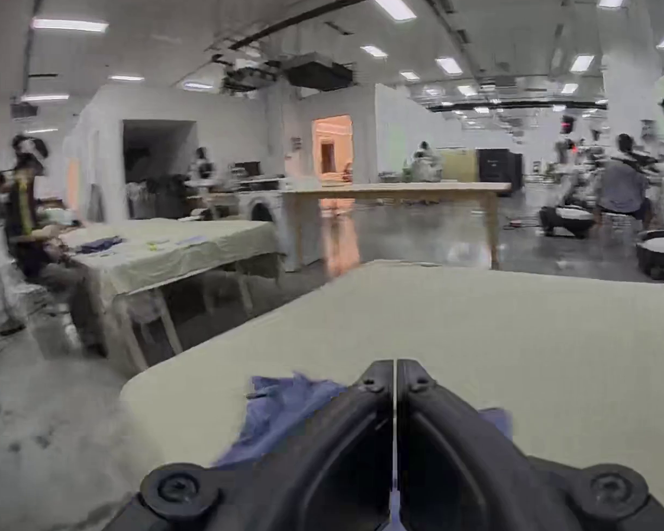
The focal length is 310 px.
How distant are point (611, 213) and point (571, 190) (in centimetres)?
97.8

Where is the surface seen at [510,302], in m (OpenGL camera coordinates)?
(0.527, -0.124, -0.814)

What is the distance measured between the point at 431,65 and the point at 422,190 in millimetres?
6579

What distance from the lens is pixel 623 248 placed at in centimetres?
228.3

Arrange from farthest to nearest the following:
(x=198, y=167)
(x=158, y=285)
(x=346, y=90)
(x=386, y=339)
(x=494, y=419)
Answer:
(x=346, y=90) > (x=198, y=167) > (x=158, y=285) > (x=386, y=339) > (x=494, y=419)

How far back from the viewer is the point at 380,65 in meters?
6.86

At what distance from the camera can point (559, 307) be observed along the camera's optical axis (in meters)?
0.72

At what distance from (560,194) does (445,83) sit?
5142mm

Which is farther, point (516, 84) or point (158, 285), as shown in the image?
point (516, 84)

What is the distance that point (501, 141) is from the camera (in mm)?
6451

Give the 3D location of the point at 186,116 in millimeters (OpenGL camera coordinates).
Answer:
(-3360, 3122, -5907)

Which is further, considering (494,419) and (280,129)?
(280,129)

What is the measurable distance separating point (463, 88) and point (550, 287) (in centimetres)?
757.1

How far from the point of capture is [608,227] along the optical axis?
2245mm

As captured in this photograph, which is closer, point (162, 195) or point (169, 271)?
point (169, 271)

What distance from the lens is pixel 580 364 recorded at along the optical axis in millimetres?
475

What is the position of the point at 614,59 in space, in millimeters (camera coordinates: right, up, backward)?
(4836, 3584, -2915)

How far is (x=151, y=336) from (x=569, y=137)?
449.7cm

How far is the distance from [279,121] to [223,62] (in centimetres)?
203.5

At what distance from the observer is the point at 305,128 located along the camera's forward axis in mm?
7385

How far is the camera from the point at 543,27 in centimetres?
433.0

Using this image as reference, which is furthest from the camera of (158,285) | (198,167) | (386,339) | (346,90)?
(346,90)

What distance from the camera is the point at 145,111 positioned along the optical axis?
17.017 ft
